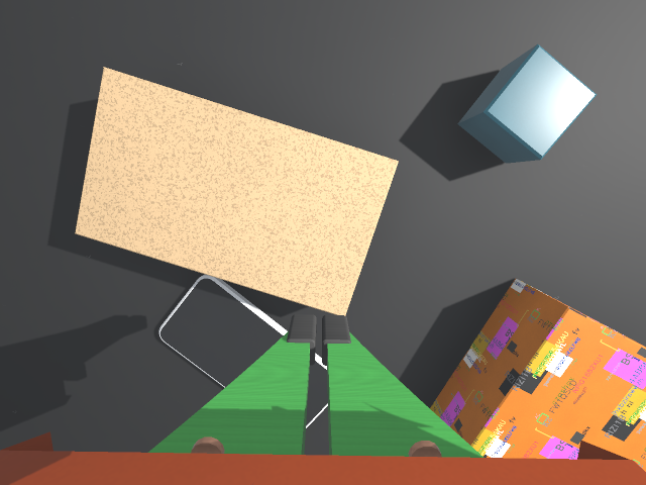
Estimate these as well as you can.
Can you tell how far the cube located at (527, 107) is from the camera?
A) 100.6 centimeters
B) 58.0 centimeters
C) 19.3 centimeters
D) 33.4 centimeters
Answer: C) 19.3 centimeters
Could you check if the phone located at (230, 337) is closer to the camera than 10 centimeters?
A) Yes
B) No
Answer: B) No
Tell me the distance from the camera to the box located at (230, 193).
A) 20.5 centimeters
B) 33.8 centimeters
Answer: A) 20.5 centimeters
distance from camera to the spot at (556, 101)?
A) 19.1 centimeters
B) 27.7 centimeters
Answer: A) 19.1 centimeters
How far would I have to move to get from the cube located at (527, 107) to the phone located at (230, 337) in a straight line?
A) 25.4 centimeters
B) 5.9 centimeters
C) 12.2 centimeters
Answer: A) 25.4 centimeters
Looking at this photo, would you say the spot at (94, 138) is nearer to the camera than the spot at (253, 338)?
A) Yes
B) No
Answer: A) Yes
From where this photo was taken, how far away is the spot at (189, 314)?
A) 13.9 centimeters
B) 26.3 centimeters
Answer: B) 26.3 centimeters
